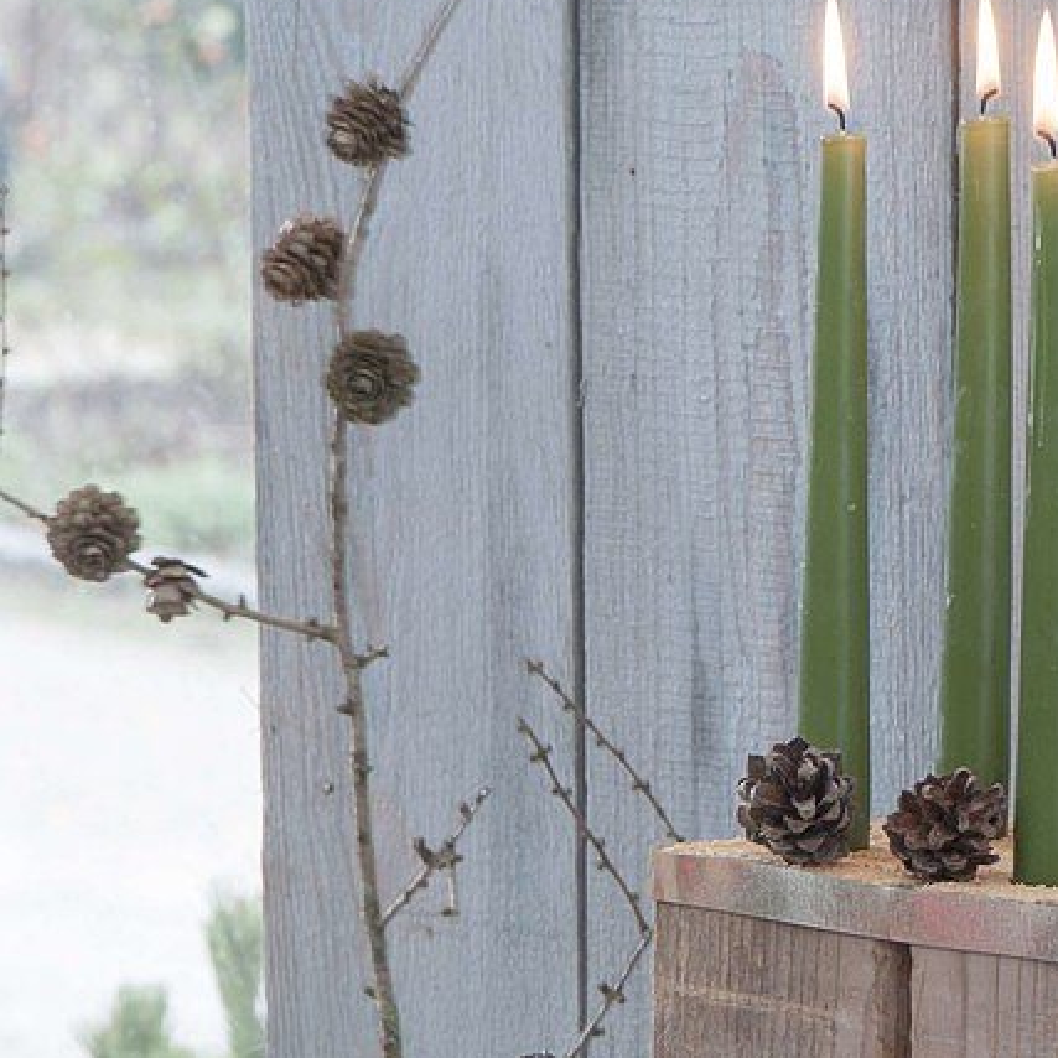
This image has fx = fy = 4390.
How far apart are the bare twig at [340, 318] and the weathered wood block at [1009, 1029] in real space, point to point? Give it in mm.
~470 millimetres

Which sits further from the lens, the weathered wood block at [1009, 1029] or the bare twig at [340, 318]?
The bare twig, by depth.

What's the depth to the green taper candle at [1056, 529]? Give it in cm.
About 136.2 centimetres from the camera.

